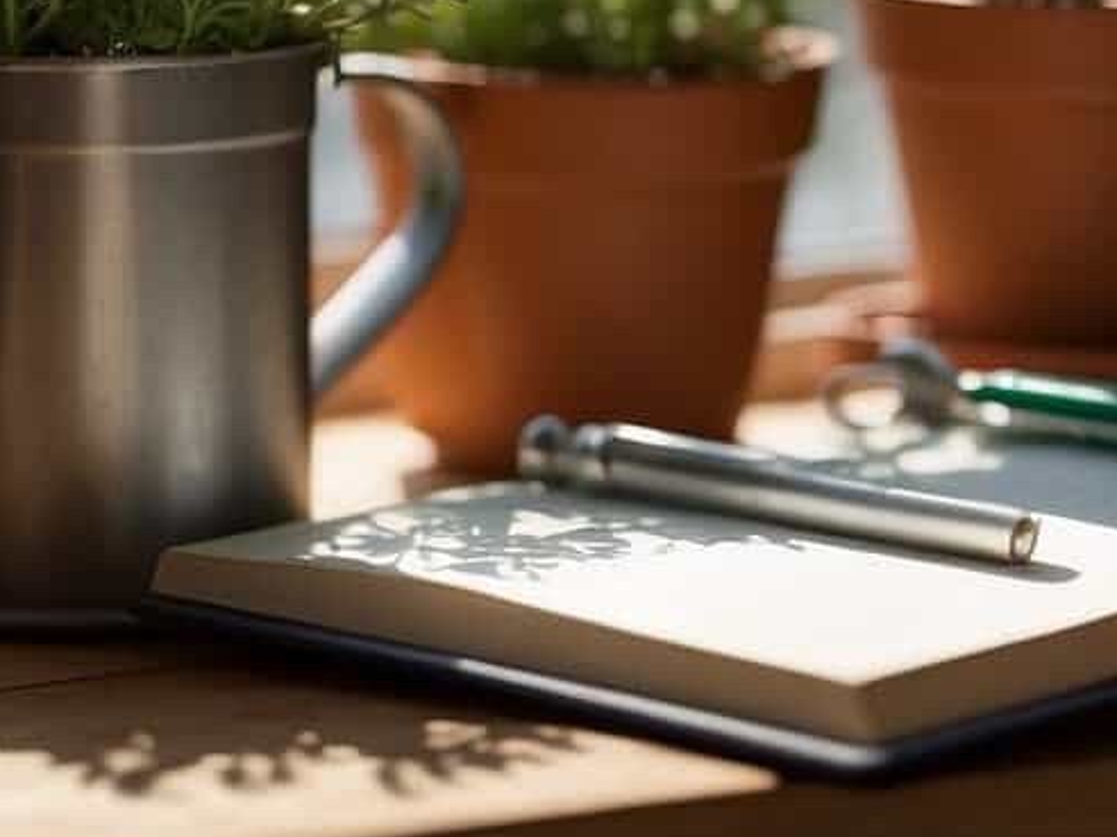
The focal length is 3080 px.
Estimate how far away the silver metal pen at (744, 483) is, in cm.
94.6
